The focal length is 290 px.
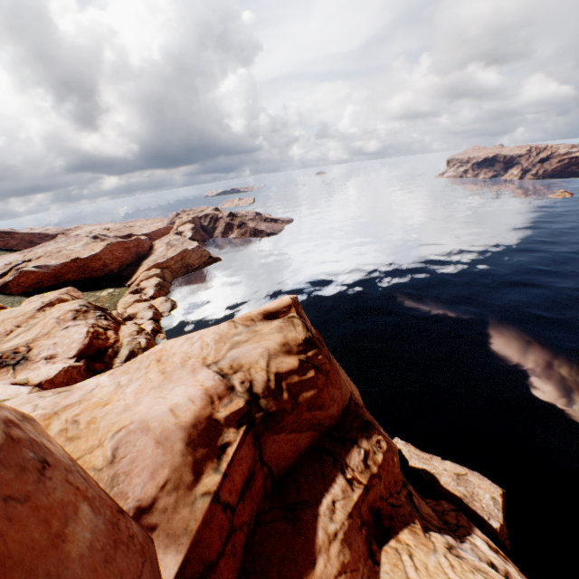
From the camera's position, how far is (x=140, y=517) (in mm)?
8523

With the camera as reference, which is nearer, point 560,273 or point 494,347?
point 494,347

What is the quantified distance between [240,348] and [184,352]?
2.98 meters

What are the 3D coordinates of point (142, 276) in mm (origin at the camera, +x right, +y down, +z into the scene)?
(-37642, -3359, 74125)

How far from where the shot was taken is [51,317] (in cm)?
4875

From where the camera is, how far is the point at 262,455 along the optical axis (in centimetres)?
1195

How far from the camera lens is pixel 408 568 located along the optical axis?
10797 millimetres

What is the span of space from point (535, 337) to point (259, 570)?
4833 cm

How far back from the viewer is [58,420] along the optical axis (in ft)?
35.9

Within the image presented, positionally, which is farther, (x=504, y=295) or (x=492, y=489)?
(x=504, y=295)

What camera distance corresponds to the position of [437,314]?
49.9 meters

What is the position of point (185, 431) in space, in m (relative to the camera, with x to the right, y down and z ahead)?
(-3.89, 5.27, 10.78)

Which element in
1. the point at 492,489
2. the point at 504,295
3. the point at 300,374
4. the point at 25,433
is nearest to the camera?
the point at 25,433

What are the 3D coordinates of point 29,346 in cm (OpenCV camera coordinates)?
(-3936, 869, 4381)

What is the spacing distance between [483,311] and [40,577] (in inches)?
2282

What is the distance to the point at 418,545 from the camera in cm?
1172

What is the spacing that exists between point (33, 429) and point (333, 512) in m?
11.0

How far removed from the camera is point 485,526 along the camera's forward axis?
21.0m

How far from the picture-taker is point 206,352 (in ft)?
49.9

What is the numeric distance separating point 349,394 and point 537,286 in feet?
185

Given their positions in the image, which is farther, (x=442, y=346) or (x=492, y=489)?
(x=442, y=346)

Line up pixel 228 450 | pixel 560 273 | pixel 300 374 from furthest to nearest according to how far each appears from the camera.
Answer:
pixel 560 273
pixel 300 374
pixel 228 450

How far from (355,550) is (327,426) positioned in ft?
15.8
